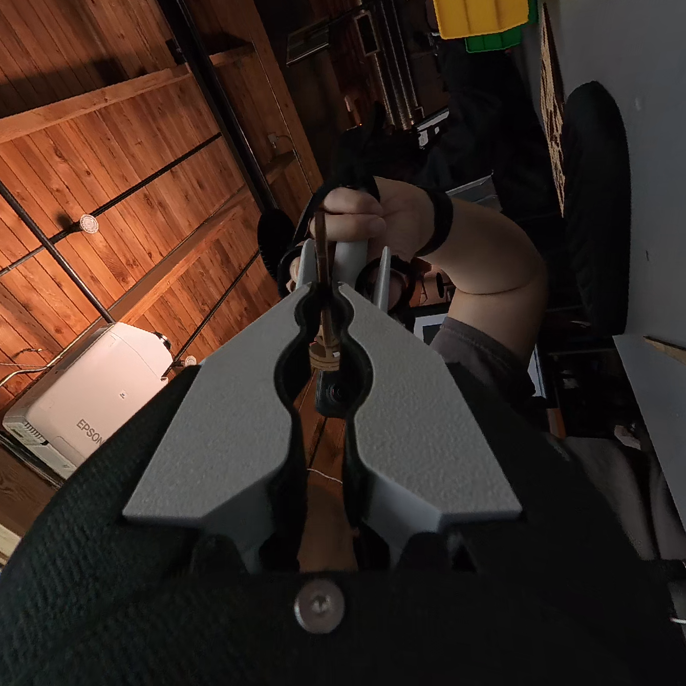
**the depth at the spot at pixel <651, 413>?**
It's about 29 cm away.

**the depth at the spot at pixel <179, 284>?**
It's about 355 cm away.

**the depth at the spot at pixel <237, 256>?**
It's about 435 cm away.

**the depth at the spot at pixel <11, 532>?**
It's about 179 cm away.

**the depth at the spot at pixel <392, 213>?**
It's about 31 cm away.

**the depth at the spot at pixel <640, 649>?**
It's about 5 cm away.

